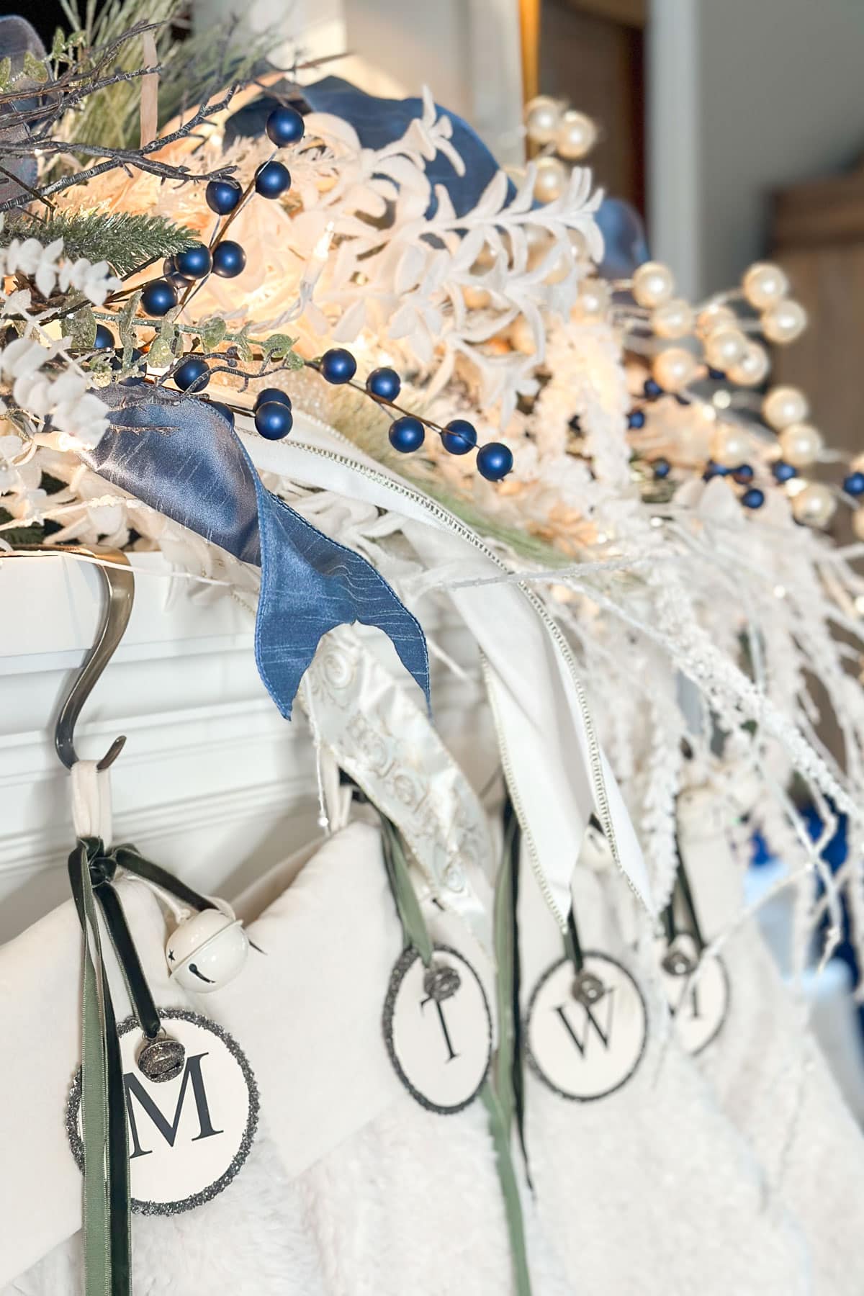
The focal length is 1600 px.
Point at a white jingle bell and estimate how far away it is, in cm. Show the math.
Location: (207, 949)
Endpoints: (181, 985), (233, 913)
Size in the image = √((233 − 181)² + (985 − 913)²) = 89 px
Physical size ≈ 3.4 cm
Distance from the camera = focal length × physical size / size in the image = 1600 × 3.4 / 89 = 61.1 cm
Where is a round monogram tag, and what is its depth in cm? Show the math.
Location: (180, 1114)
Endpoints: (162, 1213), (201, 1017)
Size in the image = √((201 − 162)² + (1213 − 1017)²) = 200 px
Physical size ≈ 7.7 cm
Distance from the camera = focal length × physical size / size in the image = 1600 × 7.7 / 200 = 61.6 cm
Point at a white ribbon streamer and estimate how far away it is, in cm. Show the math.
Location: (509, 657)
Endpoints: (299, 416), (649, 910)
Size in the image = √((649 − 299)² + (910 − 416)²) = 605 px
Physical size ≈ 25.9 cm
Distance from the camera = focal length × physical size / size in the image = 1600 × 25.9 / 605 = 68.5 cm
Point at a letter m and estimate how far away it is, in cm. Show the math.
Location: (178, 1109)
Endpoints: (129, 1125), (206, 1091)
Size in the image = √((206 − 129)² + (1125 − 1091)²) = 84 px
Physical size ≈ 3.2 cm
Distance from the camera = focal length × physical size / size in the image = 1600 × 3.2 / 84 = 61.0 cm
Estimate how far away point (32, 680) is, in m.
0.62
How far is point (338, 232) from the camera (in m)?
0.70
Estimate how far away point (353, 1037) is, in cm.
68.5
